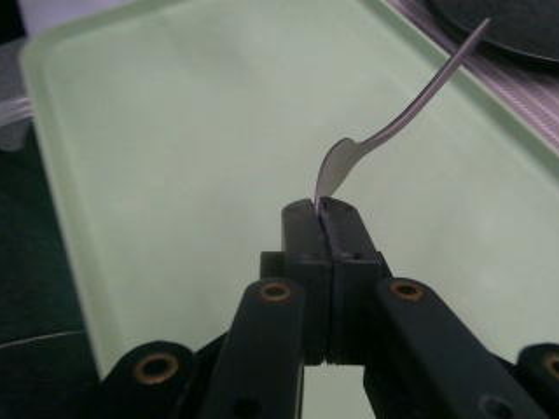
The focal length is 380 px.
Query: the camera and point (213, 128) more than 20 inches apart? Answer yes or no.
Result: no
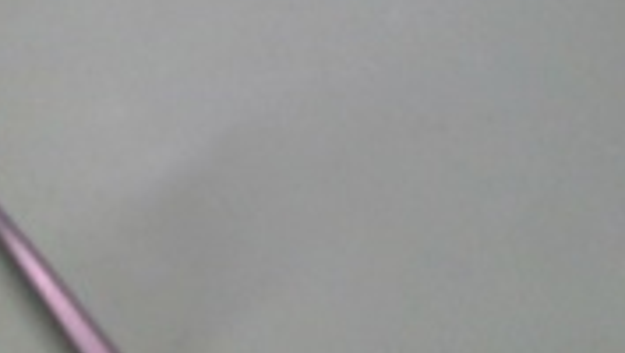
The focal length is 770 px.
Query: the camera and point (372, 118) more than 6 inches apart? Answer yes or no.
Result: yes
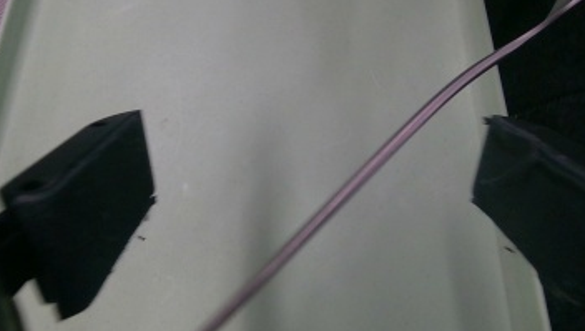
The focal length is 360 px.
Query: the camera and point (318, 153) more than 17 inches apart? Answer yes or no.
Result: no
